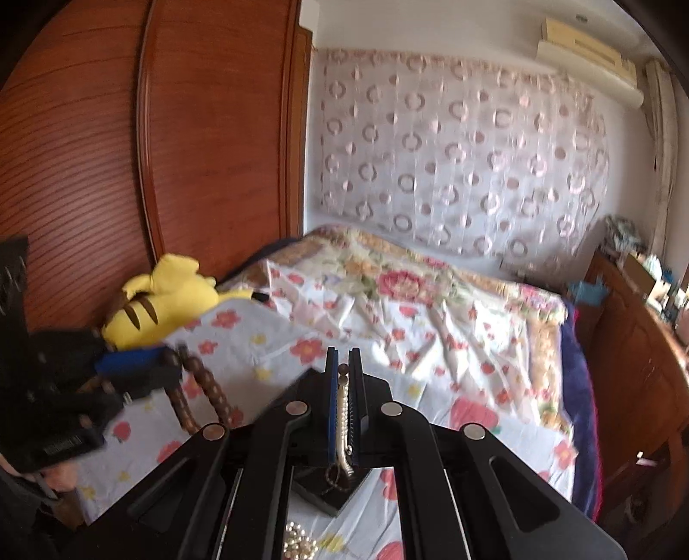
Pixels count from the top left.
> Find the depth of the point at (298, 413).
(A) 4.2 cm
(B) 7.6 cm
B
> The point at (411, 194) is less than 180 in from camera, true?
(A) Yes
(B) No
A
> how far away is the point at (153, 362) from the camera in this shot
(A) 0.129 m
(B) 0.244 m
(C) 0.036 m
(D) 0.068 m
A
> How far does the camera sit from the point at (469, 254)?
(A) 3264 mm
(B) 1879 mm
B
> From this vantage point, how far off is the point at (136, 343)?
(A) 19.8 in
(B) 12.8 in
A
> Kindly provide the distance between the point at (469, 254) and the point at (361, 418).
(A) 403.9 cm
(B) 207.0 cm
B
